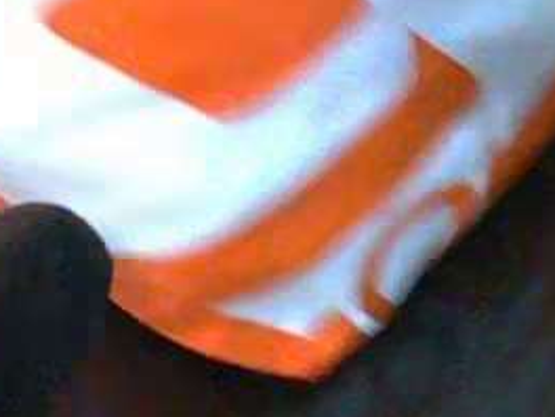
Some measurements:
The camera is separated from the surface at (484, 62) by 253 mm.
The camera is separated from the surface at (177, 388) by 310 mm.
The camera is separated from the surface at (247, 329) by 274 mm.
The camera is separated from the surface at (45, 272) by 87 mm.
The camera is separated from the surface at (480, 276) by 320 mm.
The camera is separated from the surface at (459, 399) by 295 mm.
